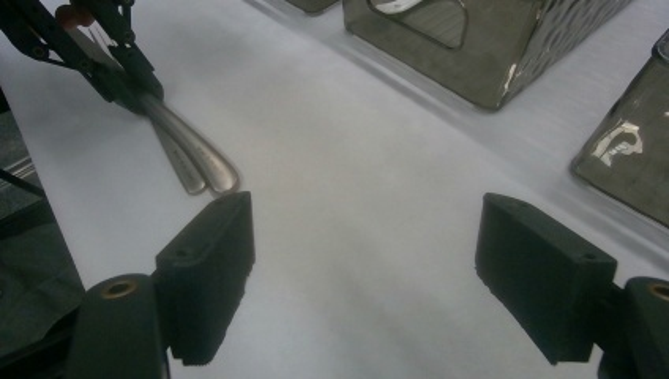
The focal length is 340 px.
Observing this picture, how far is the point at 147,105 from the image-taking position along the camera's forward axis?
0.249 m

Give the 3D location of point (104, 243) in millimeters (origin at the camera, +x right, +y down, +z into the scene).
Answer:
(-130, 31, 194)

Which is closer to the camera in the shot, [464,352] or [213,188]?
[464,352]

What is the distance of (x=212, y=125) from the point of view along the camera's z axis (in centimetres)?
24.1

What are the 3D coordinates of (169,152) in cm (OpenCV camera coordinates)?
(-10.9, -2.5, 22.7)

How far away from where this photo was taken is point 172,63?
285 mm

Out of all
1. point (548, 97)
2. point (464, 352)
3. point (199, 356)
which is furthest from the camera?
point (548, 97)

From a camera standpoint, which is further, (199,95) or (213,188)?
(199,95)

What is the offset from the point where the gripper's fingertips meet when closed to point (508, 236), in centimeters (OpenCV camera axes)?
(3.5, 0.5, -2.7)

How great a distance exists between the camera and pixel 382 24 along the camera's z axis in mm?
251

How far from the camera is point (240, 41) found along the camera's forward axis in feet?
0.968

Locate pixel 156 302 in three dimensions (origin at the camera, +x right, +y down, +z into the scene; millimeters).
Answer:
(-32, 20, 61)

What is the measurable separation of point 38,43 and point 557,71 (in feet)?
1.091

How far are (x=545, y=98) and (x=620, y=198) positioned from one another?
3.30 inches

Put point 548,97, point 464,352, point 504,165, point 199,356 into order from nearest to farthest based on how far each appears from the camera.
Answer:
point 199,356 → point 464,352 → point 504,165 → point 548,97

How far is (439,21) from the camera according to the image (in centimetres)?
28.4

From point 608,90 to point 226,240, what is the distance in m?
0.270

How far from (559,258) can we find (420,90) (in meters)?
0.194

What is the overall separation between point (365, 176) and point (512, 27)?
0.363ft

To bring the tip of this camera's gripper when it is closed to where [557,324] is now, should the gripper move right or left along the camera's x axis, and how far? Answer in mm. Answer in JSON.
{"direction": "right", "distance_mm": 38}

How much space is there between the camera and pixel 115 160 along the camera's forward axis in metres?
0.229

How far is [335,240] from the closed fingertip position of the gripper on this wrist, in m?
0.075

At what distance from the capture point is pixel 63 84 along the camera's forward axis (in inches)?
11.00

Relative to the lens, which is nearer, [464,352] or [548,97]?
[464,352]

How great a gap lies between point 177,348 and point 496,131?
0.213 m

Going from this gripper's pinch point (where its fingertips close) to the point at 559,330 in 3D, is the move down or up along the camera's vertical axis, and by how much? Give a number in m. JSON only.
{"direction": "down", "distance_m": 0.023}

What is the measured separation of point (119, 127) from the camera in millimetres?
247
